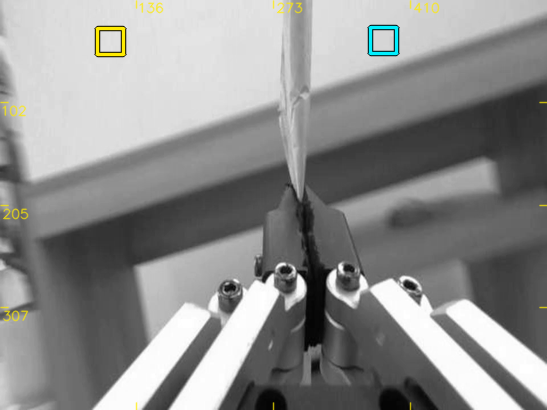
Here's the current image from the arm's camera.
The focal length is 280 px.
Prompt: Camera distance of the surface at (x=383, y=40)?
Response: About 126 centimetres.

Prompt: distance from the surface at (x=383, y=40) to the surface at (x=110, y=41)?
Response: About 125 centimetres.

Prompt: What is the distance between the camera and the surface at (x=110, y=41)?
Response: About 126 centimetres.

